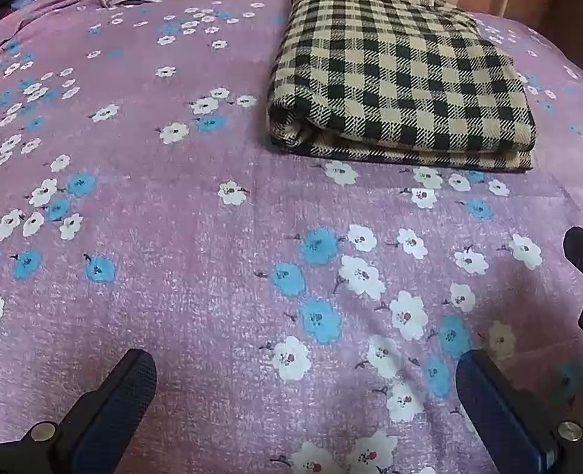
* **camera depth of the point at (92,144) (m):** 0.26
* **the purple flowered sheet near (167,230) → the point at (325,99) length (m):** 0.14
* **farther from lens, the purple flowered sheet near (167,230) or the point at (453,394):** purple flowered sheet near (167,230)
